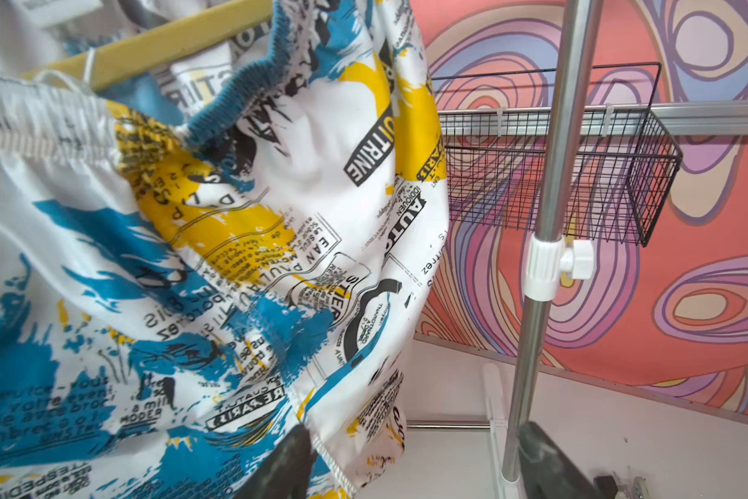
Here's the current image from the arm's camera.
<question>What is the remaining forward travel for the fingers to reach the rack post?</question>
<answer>The approach depth from the fingertips to the rack post is about 0.148 m.</answer>
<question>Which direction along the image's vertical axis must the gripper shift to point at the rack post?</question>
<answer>In the wrist camera image, pointing straight at the rack post requires the gripper to move up.</answer>
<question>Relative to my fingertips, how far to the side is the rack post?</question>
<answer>Relative to the jaws, the side-to-side position of the rack post is 0.093 m to the right.</answer>
